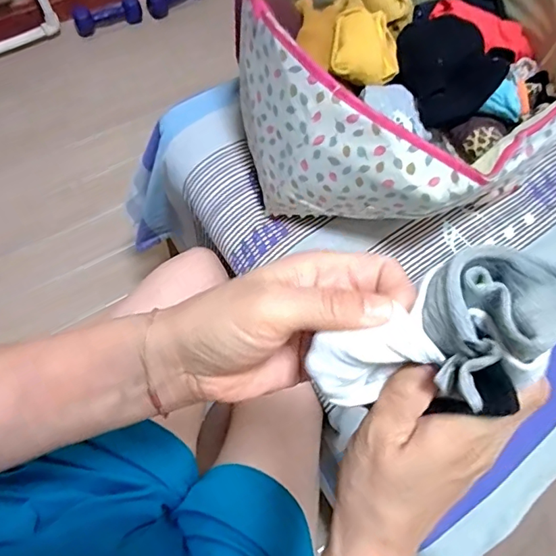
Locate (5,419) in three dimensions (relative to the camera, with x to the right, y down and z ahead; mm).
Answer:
(-142, 74, 262)

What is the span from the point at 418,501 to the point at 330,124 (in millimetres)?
372

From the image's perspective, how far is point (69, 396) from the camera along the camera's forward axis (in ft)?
0.827

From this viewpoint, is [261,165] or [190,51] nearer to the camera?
[261,165]

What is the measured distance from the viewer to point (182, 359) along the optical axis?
0.736ft

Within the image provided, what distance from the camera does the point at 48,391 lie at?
0.254m

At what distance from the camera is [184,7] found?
164.8cm

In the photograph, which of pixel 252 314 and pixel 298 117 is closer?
pixel 252 314

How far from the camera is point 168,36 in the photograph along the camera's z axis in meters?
1.514

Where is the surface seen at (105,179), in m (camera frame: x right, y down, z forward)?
(-0.443, -0.254, 1.289)

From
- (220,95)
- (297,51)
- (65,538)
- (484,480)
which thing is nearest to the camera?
(65,538)

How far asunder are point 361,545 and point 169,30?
1.613 metres

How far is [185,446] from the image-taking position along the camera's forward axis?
571mm

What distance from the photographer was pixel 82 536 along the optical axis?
0.410 metres

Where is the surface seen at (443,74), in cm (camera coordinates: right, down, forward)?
(19.2, -23.6, 57.8)

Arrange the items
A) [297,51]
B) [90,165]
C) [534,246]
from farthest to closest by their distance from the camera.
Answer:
[90,165]
[534,246]
[297,51]

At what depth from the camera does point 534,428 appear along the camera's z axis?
22.61 inches

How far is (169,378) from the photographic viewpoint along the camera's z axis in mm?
238

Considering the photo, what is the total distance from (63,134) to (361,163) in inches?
45.91

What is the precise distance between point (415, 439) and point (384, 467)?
0.020 metres

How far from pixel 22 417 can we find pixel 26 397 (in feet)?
0.041

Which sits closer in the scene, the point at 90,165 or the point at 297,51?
the point at 297,51

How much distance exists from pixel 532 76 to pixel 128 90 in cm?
112.6
